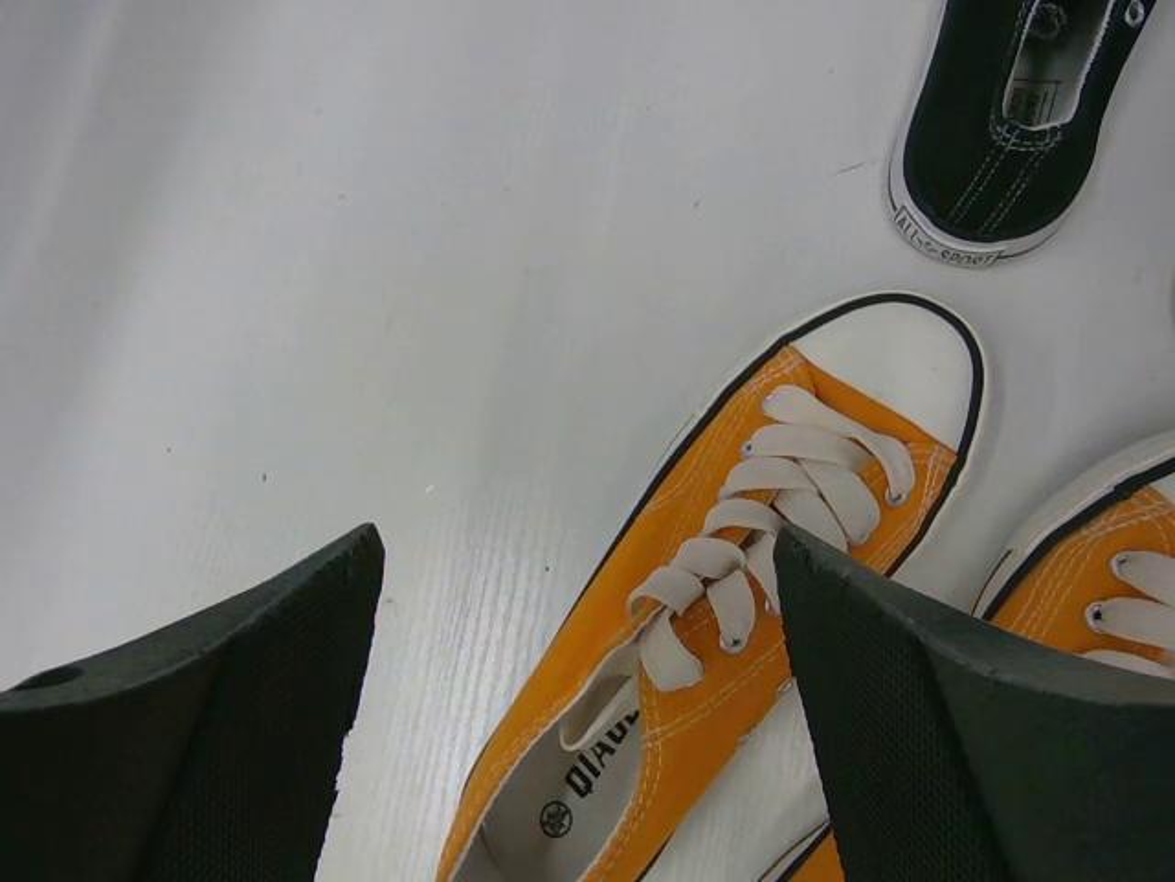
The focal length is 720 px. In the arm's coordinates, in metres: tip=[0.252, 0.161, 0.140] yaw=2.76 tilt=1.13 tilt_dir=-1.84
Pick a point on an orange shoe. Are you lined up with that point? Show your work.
Orange shoe: pixel (841, 436)
Where the gripper would land if it went straight down: (637, 573)
Offset right in the image ≈ 0.065 m
Offset up in the image ≈ 0.040 m
Image right, in the arm's axes = (cos(yaw), sin(yaw)) = (cos(2.76), sin(2.76)) = (-0.928, 0.372)
Image up, in the arm's axes = (-sin(yaw), cos(yaw)) = (-0.372, -0.928)
Move = offset right × image right + offset up × image up = 0.065 × (-0.928, 0.372) + 0.040 × (-0.372, -0.928) = (-0.075, -0.013) m
Goal = tip + move = (0.252, 0.161) + (-0.075, -0.013) = (0.177, 0.148) m
Distance to move = √((-0.075)² + (-0.013)²) = 0.076 m
Lined up (within 0.02 m)? 0.076 ≥ 0.02, so no
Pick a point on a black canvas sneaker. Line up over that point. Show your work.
Black canvas sneaker: pixel (994, 155)
Where the gripper would land if it went straight down: (637, 573)
Offset right in the image ≈ 0.113 m
Offset up in the image ≈ 0.118 m
Image right, in the arm's axes = (cos(yaw), sin(yaw)) = (cos(2.76), sin(2.76)) = (-0.928, 0.372)
Image up, in the arm's axes = (-sin(yaw), cos(yaw)) = (-0.372, -0.928)
Move = offset right × image right + offset up × image up = 0.113 × (-0.928, 0.372) + 0.118 × (-0.372, -0.928) = (-0.149, -0.067) m
Goal = tip + move = (0.252, 0.161) + (-0.149, -0.067) = (0.103, 0.094) m
Distance to move = √((-0.149)² + (-0.067)²) = 0.163 m
Lined up to begin with (within 0.02 m)? 0.163 ≥ 0.02, so no
